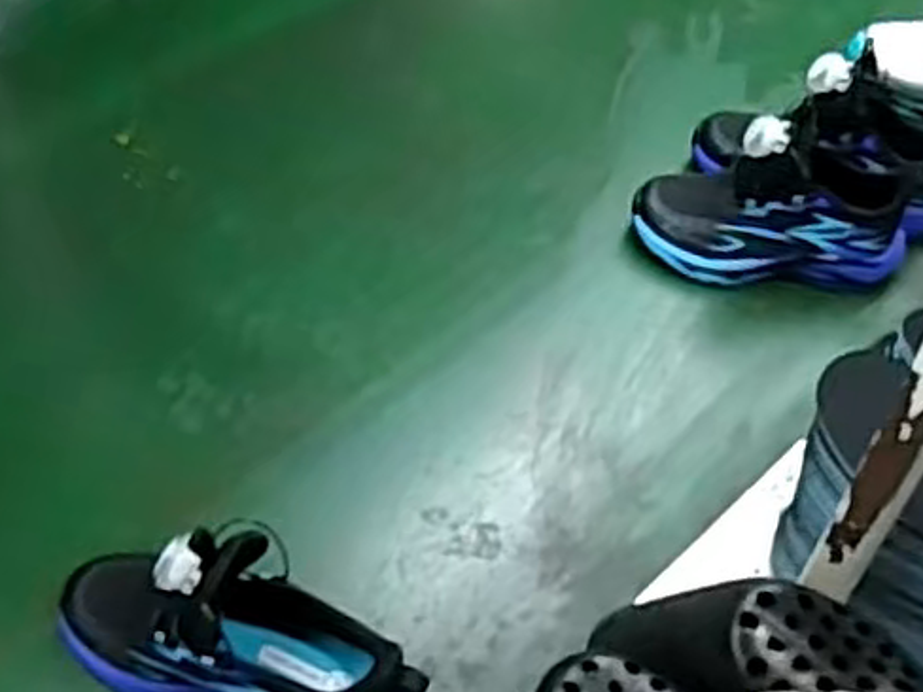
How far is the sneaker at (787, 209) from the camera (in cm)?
89.8
